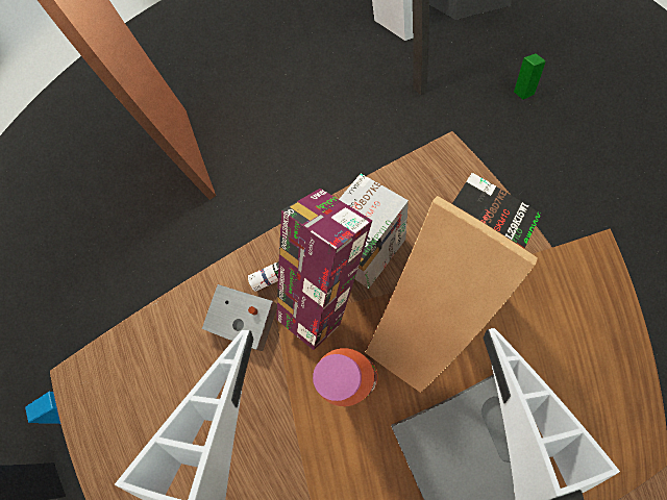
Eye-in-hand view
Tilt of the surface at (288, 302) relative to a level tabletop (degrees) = 61
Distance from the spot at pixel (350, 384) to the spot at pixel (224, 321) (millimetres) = 178
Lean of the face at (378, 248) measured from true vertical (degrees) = 1
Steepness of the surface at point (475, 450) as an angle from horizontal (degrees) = 0
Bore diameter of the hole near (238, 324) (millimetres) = 13
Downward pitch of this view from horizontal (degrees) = 66
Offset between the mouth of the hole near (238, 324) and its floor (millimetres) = 9
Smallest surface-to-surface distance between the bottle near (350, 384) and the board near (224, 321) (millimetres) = 75
